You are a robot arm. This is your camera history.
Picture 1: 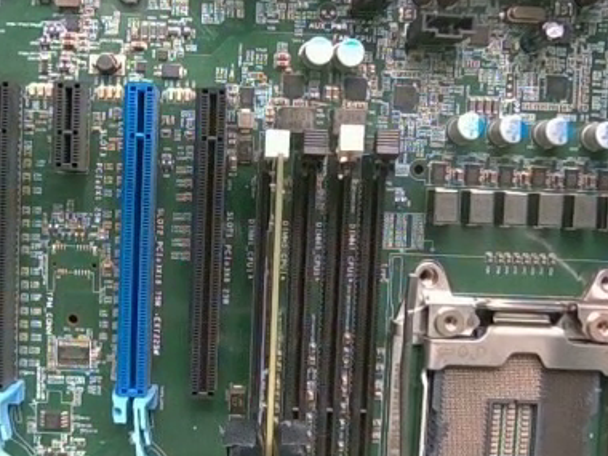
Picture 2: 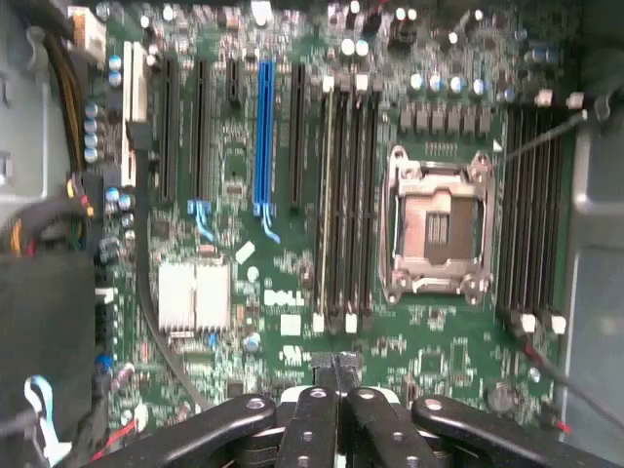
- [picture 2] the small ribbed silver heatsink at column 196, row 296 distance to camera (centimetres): 24.5
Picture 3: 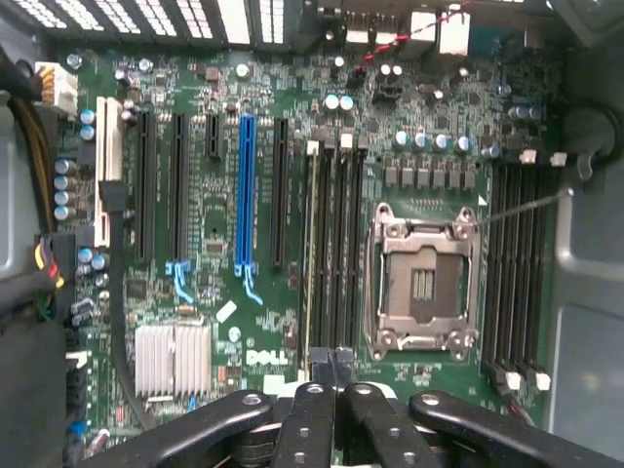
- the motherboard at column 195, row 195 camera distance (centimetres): 23.9
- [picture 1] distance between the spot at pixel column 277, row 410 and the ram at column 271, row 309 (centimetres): 3.0
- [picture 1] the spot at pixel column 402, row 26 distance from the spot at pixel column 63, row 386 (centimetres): 14.9
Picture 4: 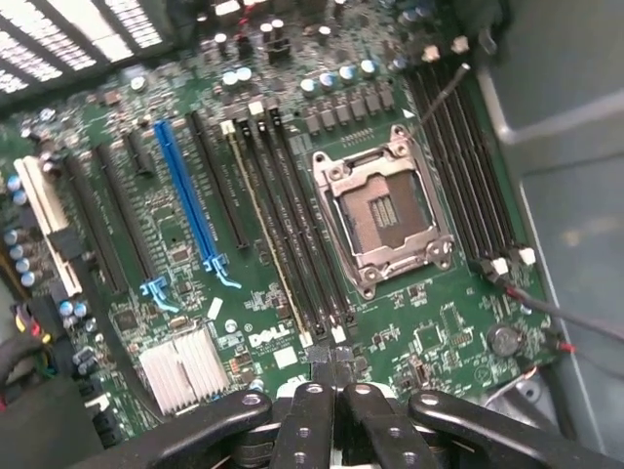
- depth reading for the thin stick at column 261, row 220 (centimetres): 24.9
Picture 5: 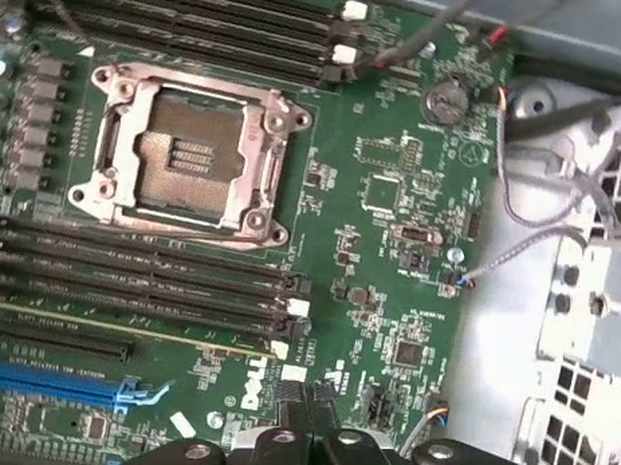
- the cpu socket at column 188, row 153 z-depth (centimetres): 24.3
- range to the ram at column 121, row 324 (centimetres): 24.3
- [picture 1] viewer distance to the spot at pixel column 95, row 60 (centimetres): 18.0
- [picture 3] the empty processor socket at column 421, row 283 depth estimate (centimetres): 25.0
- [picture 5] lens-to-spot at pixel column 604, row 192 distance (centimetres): 27.4
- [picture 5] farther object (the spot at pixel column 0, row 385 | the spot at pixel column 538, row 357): spot at pixel column 538, row 357
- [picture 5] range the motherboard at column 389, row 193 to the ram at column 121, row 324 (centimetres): 14.2
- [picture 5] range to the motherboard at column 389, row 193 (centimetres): 25.8
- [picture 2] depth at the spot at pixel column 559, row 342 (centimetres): 26.2
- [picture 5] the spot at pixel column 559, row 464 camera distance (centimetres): 26.2
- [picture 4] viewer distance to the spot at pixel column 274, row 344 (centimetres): 25.5
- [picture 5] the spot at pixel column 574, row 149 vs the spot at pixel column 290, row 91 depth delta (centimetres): 4.2
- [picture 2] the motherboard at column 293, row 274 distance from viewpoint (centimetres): 25.4
